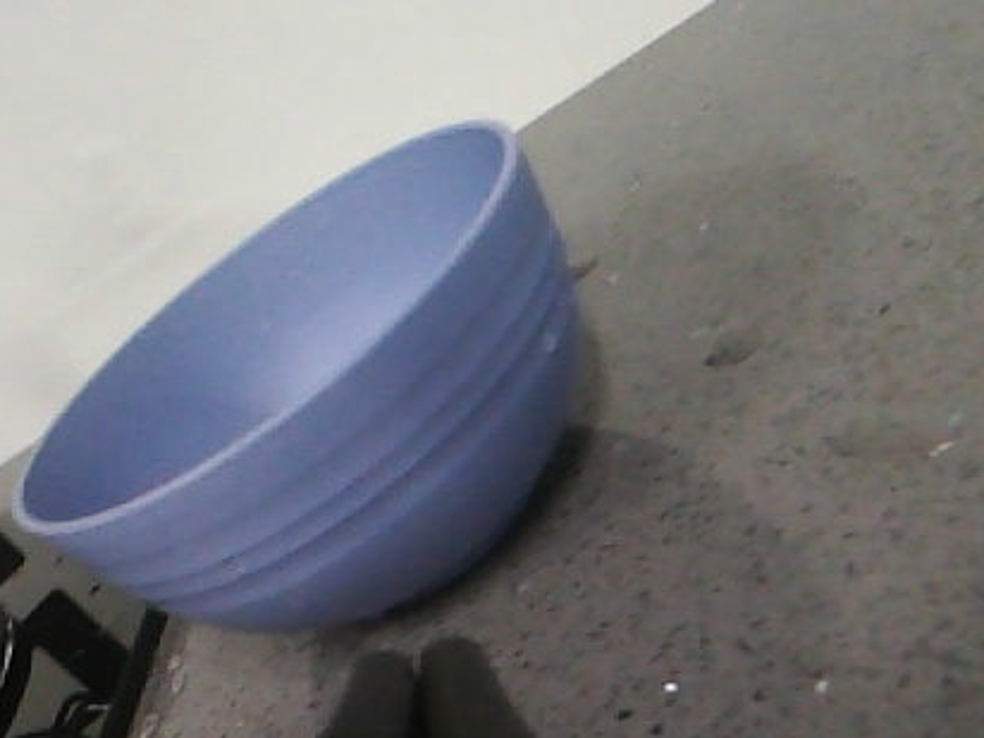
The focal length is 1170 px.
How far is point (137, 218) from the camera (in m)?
0.594
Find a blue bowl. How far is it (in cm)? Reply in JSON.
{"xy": [256, 397], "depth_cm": 35.1}
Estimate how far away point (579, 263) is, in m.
0.383
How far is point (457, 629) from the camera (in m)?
0.263
